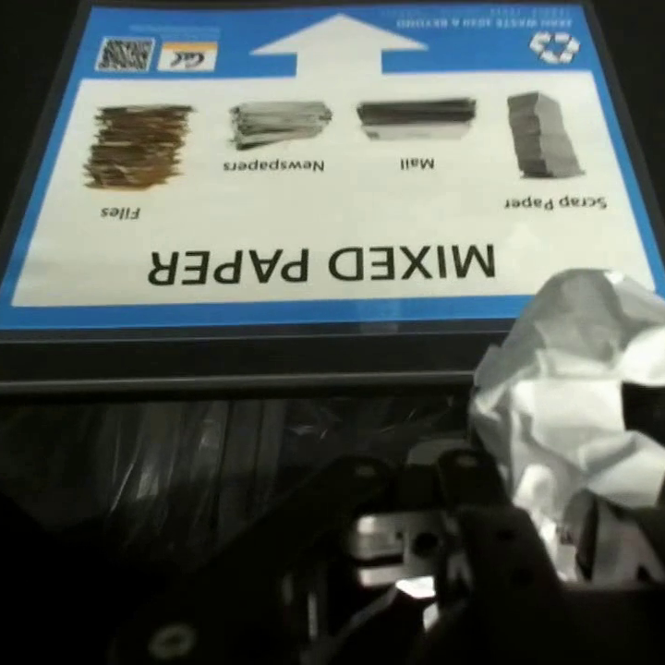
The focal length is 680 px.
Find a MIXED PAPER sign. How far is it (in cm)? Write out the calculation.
Location: (323, 221)
Edges: (24, 172), (643, 161)
Size in pixels = sqrt((643 - 24)**2 + (172 - 161)**2) = 619 px
Real size ~ 29.6 cm
Depth = focal length * real size / size in pixels = 680 * 29.6 / 619 = 32.5 cm
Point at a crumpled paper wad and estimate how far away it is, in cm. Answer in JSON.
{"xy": [571, 406], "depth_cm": 13.8}
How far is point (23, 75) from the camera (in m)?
0.359
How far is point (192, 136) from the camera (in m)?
0.334
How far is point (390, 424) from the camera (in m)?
0.657
